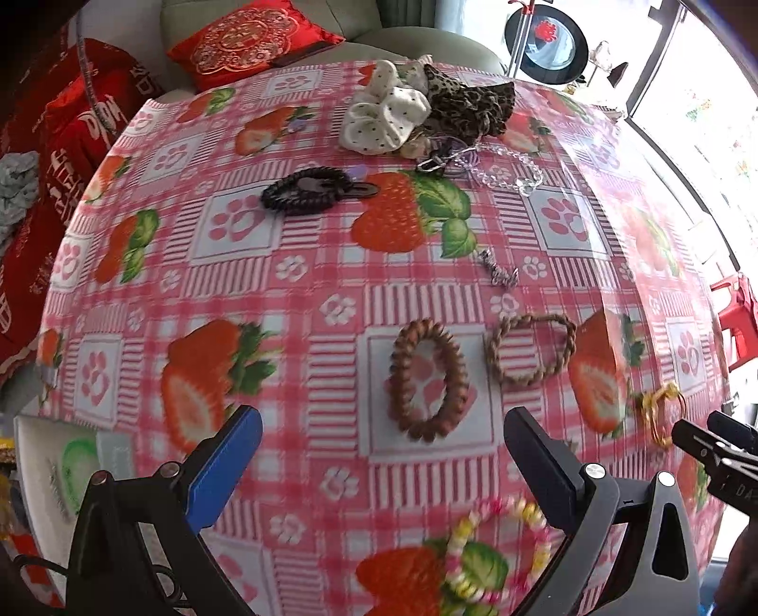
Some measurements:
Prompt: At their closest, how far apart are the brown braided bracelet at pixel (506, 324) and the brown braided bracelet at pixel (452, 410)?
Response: 1.8 centimeters

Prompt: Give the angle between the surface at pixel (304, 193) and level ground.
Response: 7 deg

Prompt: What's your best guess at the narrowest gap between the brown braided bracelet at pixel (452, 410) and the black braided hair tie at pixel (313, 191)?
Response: 9.8 centimeters

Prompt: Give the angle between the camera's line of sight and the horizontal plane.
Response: 68 deg

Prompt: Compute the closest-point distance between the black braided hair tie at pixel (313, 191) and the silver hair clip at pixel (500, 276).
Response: 9.4 centimeters

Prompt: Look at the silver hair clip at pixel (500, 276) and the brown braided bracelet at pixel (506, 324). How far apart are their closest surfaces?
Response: 1.9 centimeters

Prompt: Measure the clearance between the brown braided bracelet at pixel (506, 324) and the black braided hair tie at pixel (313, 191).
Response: 12.6 centimeters

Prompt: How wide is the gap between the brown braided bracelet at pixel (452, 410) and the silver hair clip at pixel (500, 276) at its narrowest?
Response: 4.8 centimeters

